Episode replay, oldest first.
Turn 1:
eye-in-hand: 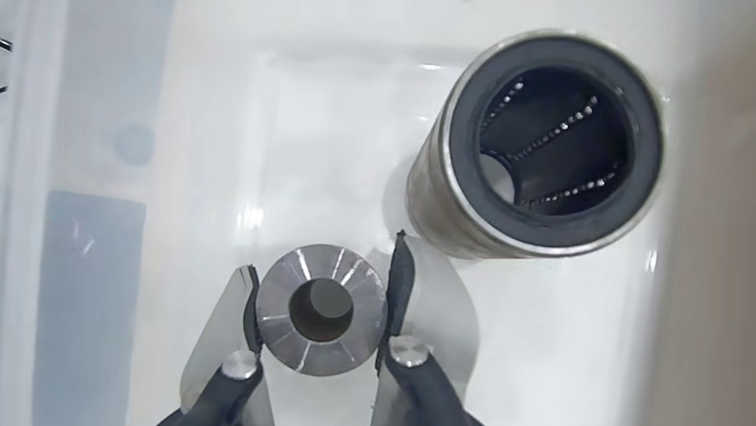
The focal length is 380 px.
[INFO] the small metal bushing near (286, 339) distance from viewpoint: 11 centimetres
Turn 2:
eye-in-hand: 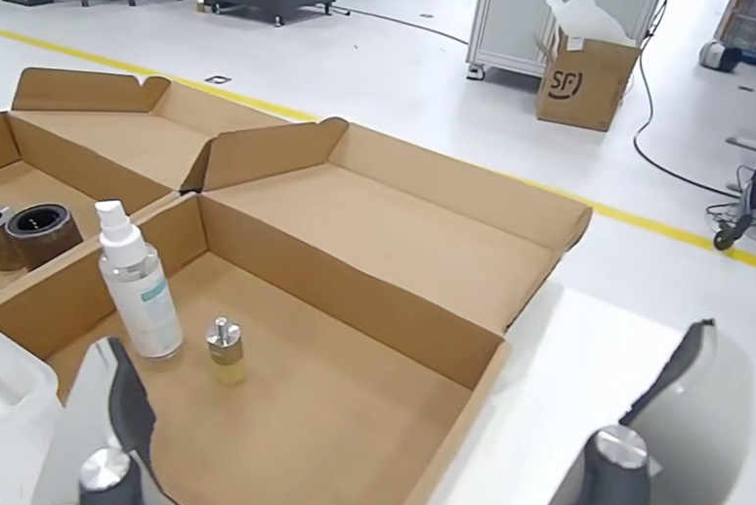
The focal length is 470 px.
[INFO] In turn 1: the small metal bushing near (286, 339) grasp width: 4 centimetres
